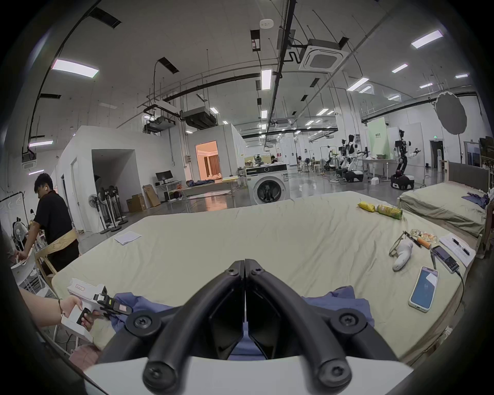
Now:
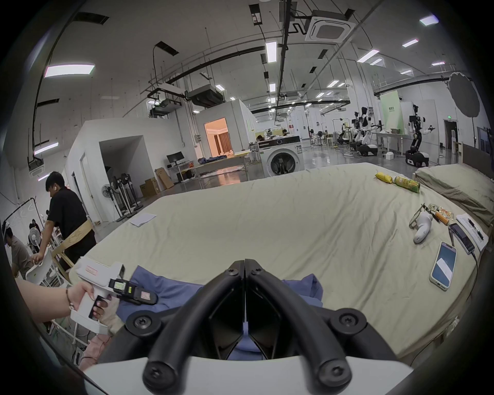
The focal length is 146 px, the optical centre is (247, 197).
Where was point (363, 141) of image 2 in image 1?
[349, 168]
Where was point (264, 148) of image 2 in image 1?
[252, 175]
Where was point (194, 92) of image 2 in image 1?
[189, 112]
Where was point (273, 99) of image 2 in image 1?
[263, 125]
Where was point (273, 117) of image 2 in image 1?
[263, 142]
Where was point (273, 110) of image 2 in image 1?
[263, 136]
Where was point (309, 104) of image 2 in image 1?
[299, 131]
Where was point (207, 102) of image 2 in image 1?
[200, 124]
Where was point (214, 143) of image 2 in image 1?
[204, 165]
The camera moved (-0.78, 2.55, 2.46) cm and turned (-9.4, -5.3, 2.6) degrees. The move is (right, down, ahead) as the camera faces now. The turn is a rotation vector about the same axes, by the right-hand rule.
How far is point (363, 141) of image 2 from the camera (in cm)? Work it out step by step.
Same point in image 1: (349, 168)
Lens distortion: too large to triangulate
Depth by eye ~ 340.5 cm
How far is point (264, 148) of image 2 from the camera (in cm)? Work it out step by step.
Same point in image 1: (252, 175)
Lens distortion: small
Without the rotation = (252, 175) rotated by (9.4, 5.3, -2.6) degrees = (264, 149)
Shift in y = 149 - 148 = 1 px, too small to triangulate
Depth by eye ~ 192.3 cm
